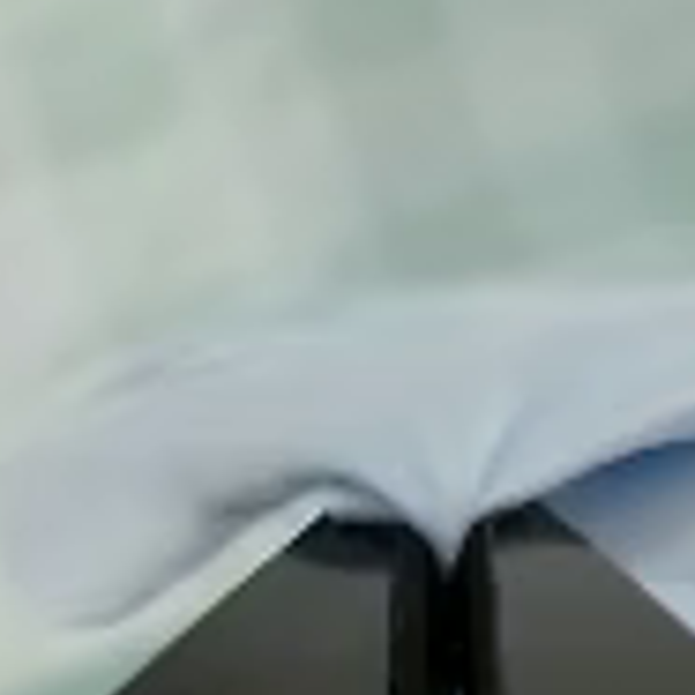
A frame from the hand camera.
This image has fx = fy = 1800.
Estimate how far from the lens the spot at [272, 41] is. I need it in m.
0.491 metres

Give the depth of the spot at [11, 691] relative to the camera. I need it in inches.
18.6 inches

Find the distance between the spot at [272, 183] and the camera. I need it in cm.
48.9 centimetres

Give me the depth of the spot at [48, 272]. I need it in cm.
47.8 centimetres

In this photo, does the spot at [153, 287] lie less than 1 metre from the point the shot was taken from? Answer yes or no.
Yes

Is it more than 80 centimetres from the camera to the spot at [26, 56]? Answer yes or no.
No

